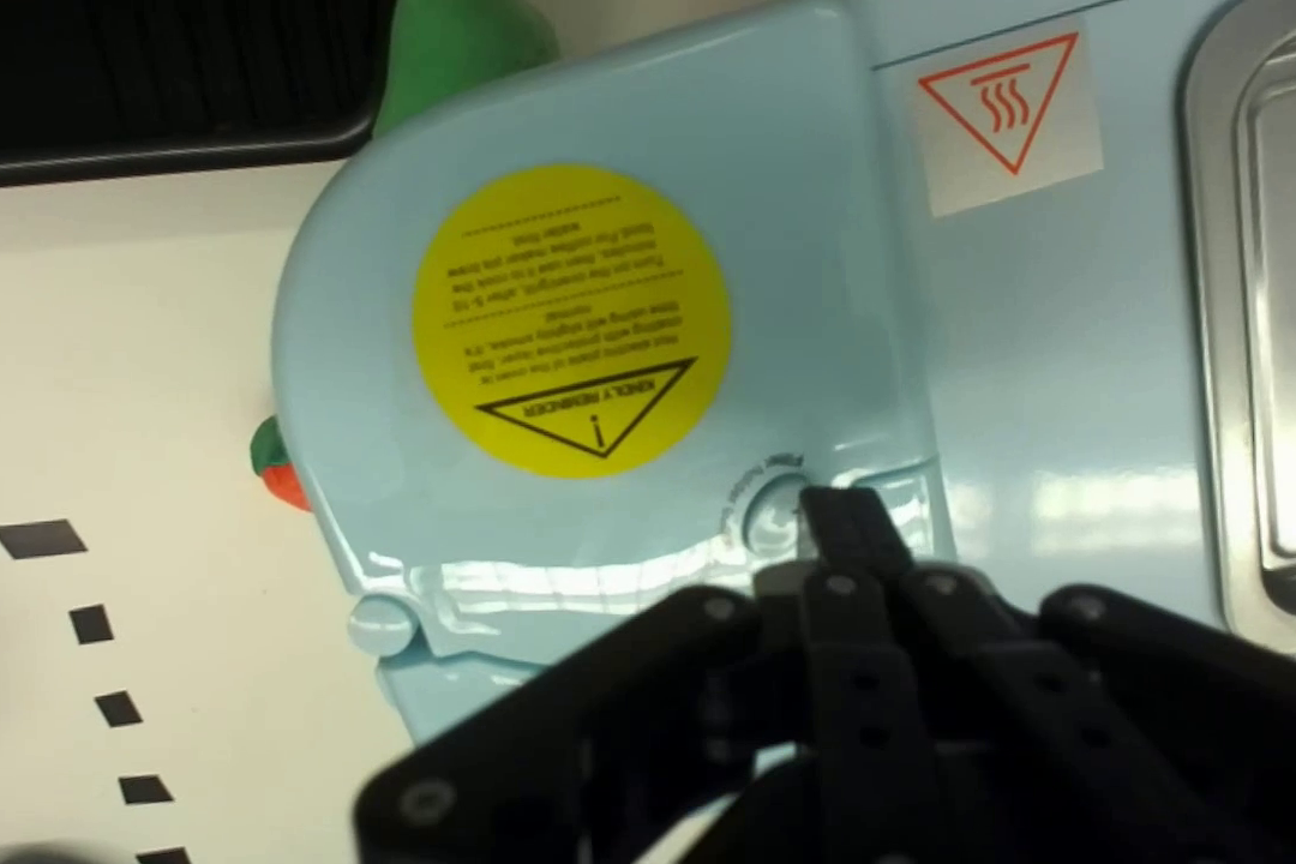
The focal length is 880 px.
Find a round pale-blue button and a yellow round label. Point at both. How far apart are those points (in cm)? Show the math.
Round pale-blue button: pixel (773, 520), depth ≈ 19.4 cm
Yellow round label: pixel (574, 317), depth ≈ 17.9 cm
Gap across the image ≈ 6.0 cm
Depth gap = 19.4 - 17.9 = 1.5 cm
Total distance = √(gap across the image² + depth gap²) = √(6.0² + 1.5²) = 6.2 cm
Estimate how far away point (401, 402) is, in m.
0.185
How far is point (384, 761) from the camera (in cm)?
46.7
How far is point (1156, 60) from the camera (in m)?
0.171
